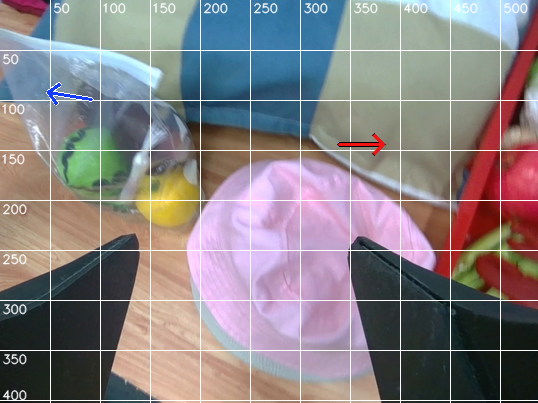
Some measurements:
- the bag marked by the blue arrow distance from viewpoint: 357 mm
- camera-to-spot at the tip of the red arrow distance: 410 mm
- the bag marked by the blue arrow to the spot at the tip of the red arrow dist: 362 mm
